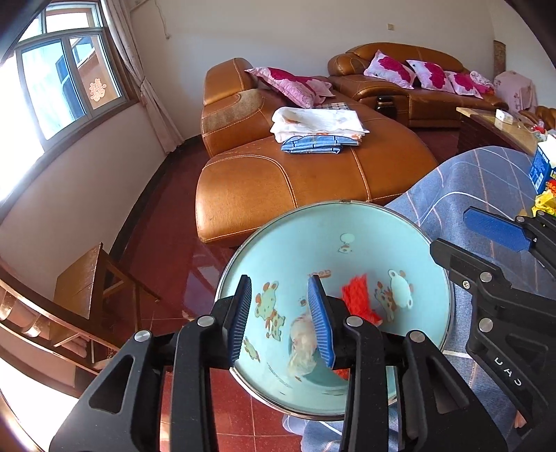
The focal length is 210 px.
1. What is the distance between the tan leather sofa at (295,174) and the red tiled floor at (167,250), measured point to point?
37.1 in
2. How much distance lies between point (270,405) and point (232,103), point to point?
44.6 in
3. Find how much deeper point (336,118) is than the tan leather sofa at (295,174) in this image.
5.2 in
4. Compared with point (302,83), is point (241,133) closer to the camera? Write 1 for yes and 0 for no.
1
5. Tell me the distance from the viewpoint to the red tiled floor at (167,250).
47.2 in
6. i need the depth for point (270,405)
4.5 in
7. How far back from the lens is point (232,103)?
36.6 in
8. Point (269,245) and point (302,83): distance?
51.7 in
